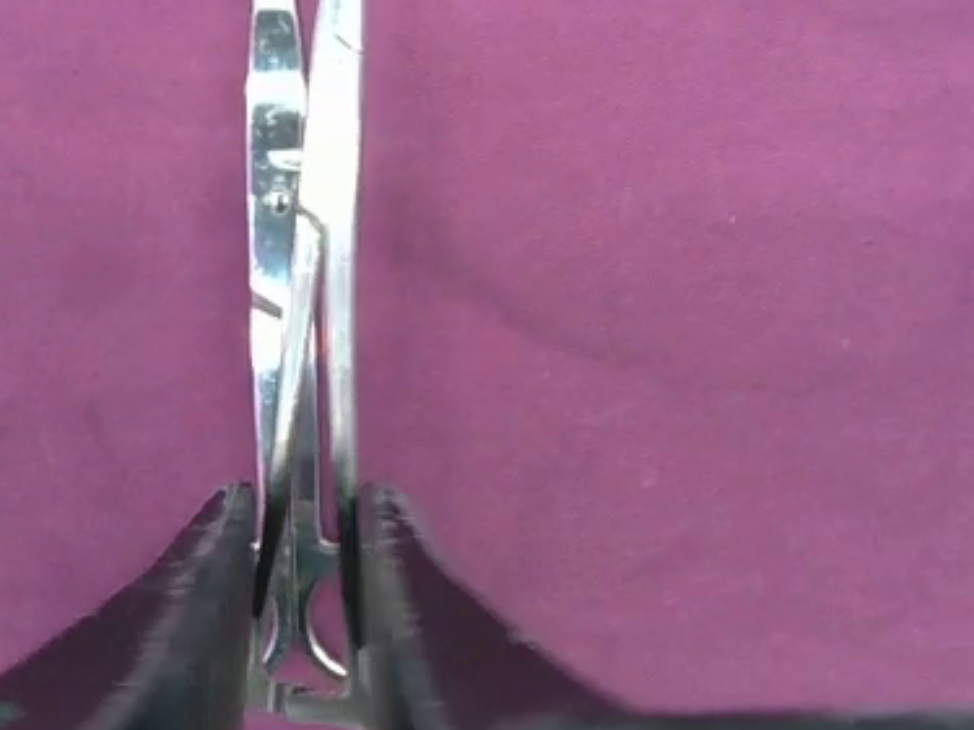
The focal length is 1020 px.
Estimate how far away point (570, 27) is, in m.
0.165
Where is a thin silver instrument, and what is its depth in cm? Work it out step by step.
Location: (302, 118)
Edges: (253, 306), (354, 306)
Apparent size = 354 - 253 = 101 px
True size: about 1.7 cm
Distance from the camera = focal length * true size / apparent size = 1020 * 1.7 / 101 = 17.2 cm
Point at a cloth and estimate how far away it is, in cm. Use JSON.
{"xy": [775, 164], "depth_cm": 16.9}
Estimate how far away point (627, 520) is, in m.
0.180
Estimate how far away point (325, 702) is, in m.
0.181
